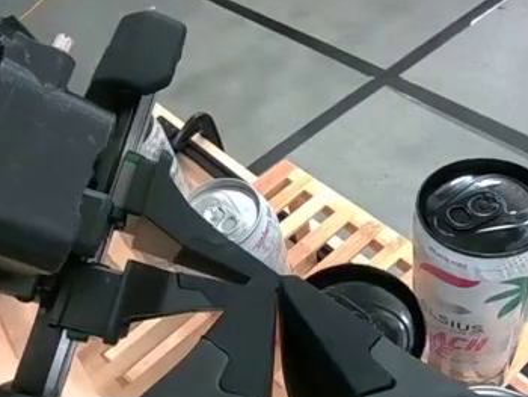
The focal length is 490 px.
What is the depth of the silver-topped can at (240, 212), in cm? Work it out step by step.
True span ≈ 6.3 cm
Opposite edges: (206, 184), (286, 251)
Span in the image = √((286 - 206)² + (251 - 184)²) = 104 px
Distance from the camera = focal length × true span / span in the image = 490 × 6.3 / 104 = 29.7 cm
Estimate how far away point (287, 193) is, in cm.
44.3
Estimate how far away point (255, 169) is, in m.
1.90
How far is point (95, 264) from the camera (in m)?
0.17
